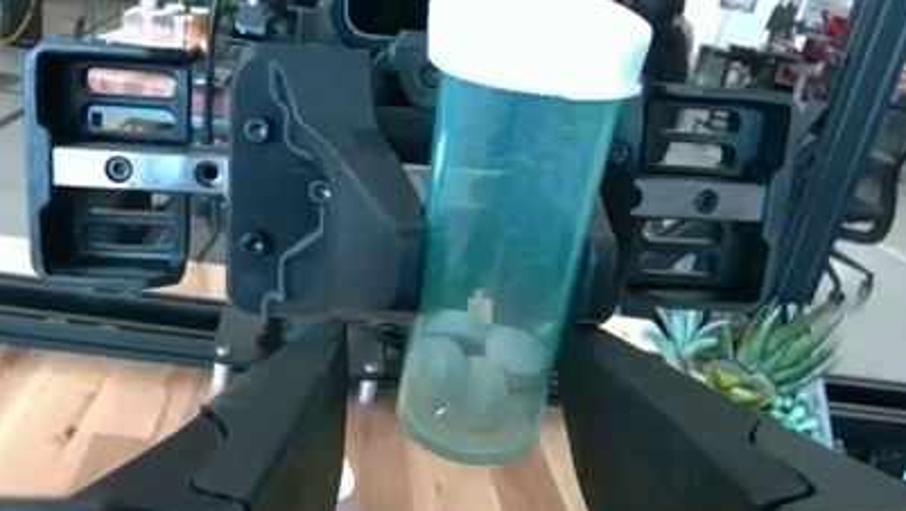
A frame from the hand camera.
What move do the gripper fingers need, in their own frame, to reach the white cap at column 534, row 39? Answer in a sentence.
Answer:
Move the gripper 6 mm to the right, 47 mm up and 7 mm back.
